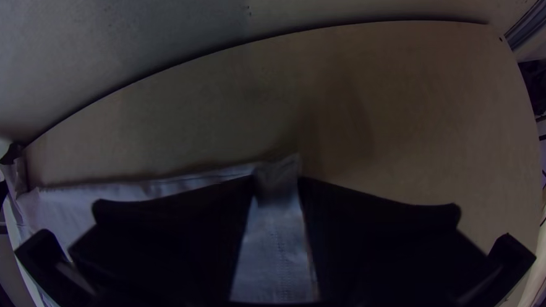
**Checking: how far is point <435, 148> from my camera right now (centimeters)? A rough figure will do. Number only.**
11

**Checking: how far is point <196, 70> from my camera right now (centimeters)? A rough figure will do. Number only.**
13

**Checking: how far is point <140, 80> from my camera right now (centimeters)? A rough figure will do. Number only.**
14

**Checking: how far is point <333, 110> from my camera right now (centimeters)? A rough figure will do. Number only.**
12

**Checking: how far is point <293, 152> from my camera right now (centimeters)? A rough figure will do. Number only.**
12

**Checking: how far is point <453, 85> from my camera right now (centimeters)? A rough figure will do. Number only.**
11

